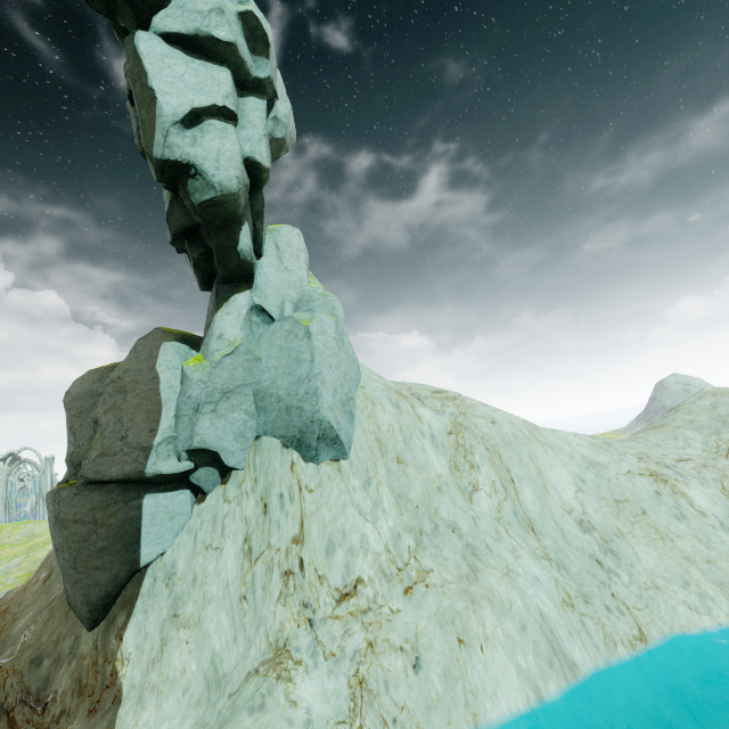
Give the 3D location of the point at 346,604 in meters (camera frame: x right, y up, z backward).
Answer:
(-0.59, -8.05, -12.24)

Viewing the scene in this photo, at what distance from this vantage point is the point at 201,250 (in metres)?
15.1

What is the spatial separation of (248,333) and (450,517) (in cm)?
1103

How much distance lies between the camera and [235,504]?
1447 cm

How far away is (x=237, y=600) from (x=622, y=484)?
16671 millimetres

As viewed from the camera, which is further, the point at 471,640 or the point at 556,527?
the point at 556,527

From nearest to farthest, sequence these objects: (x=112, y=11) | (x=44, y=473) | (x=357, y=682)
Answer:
(x=357, y=682), (x=112, y=11), (x=44, y=473)

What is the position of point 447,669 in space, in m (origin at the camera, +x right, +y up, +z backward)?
(2.41, -8.88, -10.62)

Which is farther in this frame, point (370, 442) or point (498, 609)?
point (370, 442)

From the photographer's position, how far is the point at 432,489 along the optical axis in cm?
1471

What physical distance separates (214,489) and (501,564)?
37.7 ft

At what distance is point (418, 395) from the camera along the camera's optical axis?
61.6 feet

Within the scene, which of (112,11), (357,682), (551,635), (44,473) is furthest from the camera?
(44,473)

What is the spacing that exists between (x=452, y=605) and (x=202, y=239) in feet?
54.2

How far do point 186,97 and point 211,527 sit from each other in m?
15.8

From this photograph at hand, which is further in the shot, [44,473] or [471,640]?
[44,473]

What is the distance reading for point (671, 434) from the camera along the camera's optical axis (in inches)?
781

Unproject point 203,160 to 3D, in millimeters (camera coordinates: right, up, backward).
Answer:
(-5652, 7169, -12781)

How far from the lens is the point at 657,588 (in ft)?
43.6

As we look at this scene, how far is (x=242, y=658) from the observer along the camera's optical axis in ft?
38.4

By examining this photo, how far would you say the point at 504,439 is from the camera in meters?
16.7

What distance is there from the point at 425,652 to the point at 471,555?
3.31 meters

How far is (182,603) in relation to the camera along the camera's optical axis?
13180 millimetres
